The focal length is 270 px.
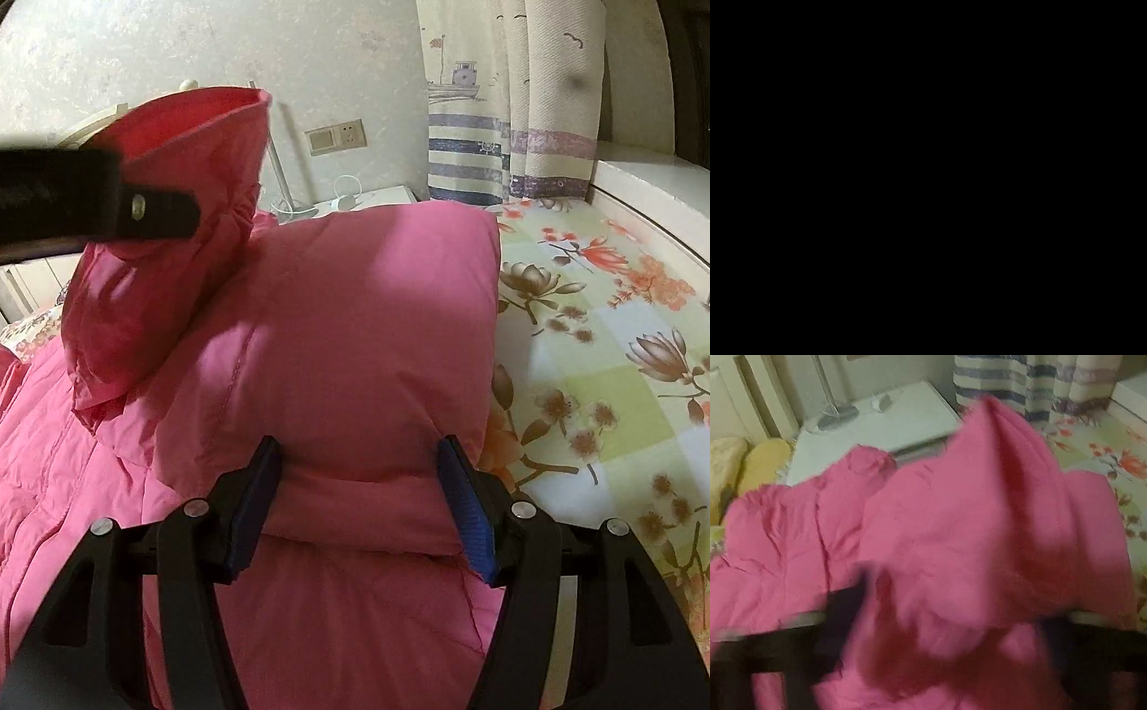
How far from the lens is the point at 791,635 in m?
0.074

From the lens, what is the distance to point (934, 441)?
688 mm

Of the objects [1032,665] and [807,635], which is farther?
[1032,665]

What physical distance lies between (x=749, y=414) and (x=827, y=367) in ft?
1.145

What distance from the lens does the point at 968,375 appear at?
676mm

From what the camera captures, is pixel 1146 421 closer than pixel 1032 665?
No

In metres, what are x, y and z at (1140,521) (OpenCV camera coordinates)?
(0.246, -0.005, 0.250)

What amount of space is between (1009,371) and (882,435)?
15.76 inches

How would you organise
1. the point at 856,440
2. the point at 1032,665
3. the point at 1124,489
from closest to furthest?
the point at 1032,665 → the point at 1124,489 → the point at 856,440

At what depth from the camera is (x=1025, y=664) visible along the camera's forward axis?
0.492 feet

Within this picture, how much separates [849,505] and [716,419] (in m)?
0.965

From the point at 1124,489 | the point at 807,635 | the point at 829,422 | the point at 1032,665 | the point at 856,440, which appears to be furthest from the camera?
the point at 829,422

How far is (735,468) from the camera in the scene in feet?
2.469

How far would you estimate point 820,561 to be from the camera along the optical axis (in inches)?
10.55

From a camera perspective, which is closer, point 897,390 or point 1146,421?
point 1146,421

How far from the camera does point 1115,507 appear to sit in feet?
0.622

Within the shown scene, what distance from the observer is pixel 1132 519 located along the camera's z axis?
0.255m

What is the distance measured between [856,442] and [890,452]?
0.135m

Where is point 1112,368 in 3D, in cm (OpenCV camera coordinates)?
(29.1, -25.2, 30.1)

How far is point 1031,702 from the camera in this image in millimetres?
140

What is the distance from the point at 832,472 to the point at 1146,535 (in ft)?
1.250

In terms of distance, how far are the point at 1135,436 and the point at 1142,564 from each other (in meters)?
0.248

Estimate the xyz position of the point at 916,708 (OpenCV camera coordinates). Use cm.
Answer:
(-1.0, 12.8, 16.8)
